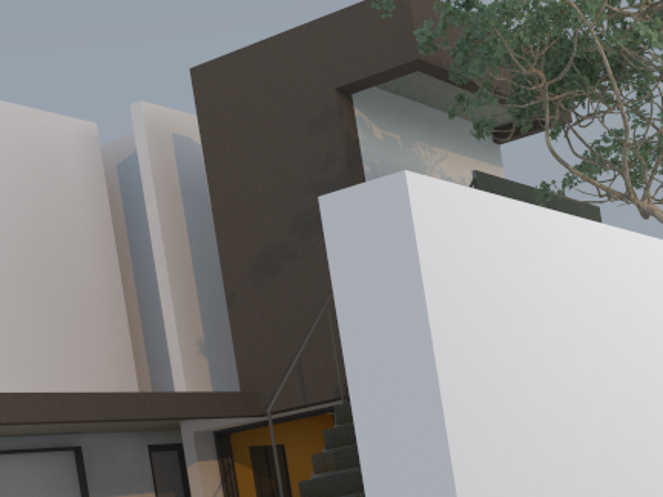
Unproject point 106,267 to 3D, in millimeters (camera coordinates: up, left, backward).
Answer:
(-241, 2563, -15966)

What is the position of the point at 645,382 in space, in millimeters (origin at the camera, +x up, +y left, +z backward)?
(-809, -1938, -8277)

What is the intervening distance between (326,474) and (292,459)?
4.63 meters

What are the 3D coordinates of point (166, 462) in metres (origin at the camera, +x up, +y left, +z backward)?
(-2.51, 1.96, -16.00)

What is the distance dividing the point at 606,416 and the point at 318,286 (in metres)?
6.60

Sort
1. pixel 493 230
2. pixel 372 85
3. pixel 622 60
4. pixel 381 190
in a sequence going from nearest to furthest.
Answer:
pixel 381 190, pixel 493 230, pixel 622 60, pixel 372 85

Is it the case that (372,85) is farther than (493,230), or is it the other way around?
(372,85)

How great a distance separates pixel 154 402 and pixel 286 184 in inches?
108

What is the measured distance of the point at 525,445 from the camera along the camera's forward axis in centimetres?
670

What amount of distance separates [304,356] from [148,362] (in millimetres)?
3304

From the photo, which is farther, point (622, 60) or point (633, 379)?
point (622, 60)

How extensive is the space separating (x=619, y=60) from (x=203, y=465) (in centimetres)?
634

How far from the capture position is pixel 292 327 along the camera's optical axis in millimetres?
14151

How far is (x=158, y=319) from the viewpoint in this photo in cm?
1663

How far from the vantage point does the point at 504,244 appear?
701 cm

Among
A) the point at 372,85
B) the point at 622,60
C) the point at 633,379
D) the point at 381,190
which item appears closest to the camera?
the point at 381,190

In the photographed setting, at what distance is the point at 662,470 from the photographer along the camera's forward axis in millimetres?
8211

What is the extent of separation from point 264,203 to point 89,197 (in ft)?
8.52

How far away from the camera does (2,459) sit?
13882mm

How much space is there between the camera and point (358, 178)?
14050 millimetres

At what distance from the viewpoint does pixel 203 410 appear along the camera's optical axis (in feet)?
44.7

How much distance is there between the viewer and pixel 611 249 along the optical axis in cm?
827

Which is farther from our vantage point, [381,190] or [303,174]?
[303,174]
